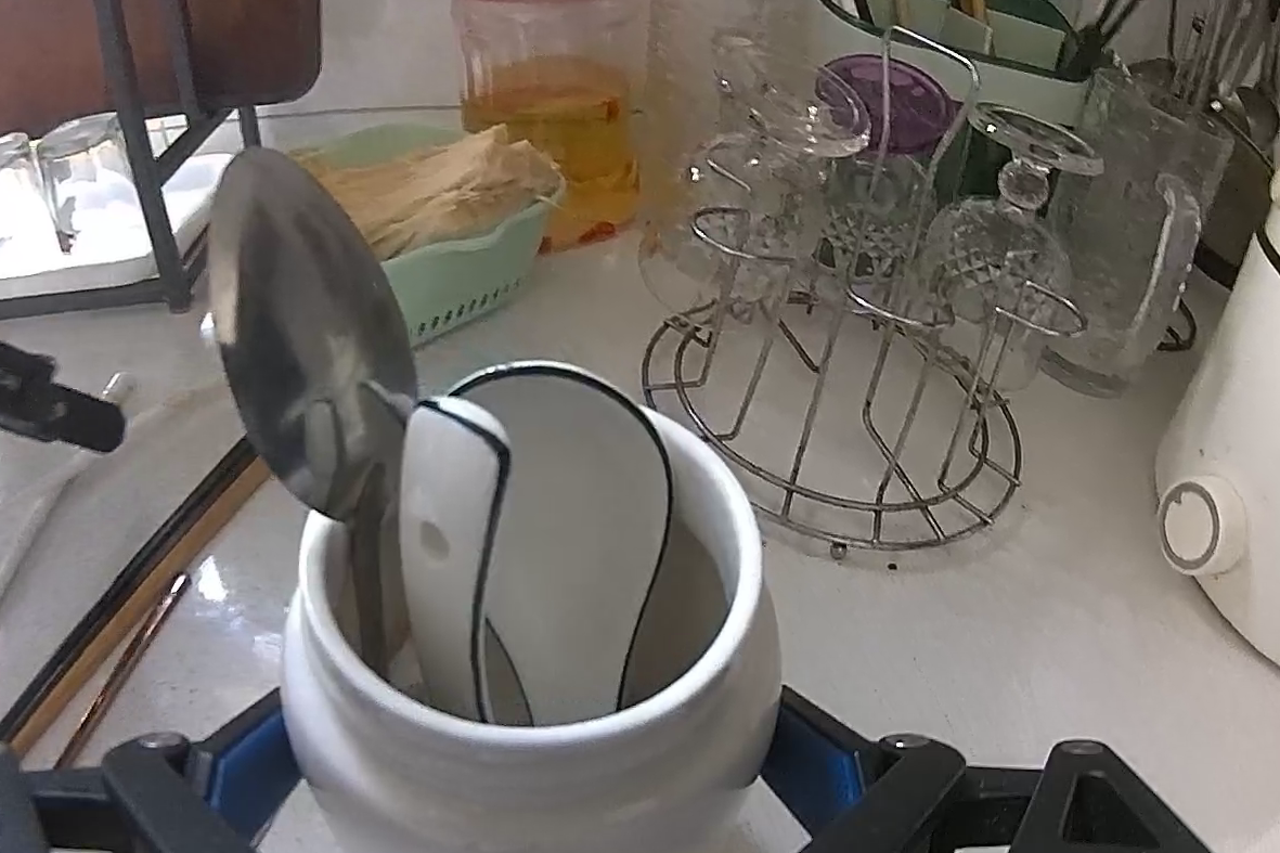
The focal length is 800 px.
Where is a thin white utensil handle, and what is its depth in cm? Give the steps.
Position in the image: (457, 446)
Endpoints: (401, 553), (488, 561)
Apparent span = √((488 − 401)² + (561 − 553)²) = 87 px
True span ≈ 1.1 cm
Distance = focal length × true span / apparent span = 800 × 1.1 / 87 = 10.1 cm
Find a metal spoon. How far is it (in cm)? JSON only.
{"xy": [307, 328], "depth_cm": 9.7}
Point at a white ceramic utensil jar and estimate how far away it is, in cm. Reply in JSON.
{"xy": [602, 818], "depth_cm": 8.9}
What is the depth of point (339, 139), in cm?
38.8
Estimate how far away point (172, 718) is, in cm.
23.1
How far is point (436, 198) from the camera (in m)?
0.299
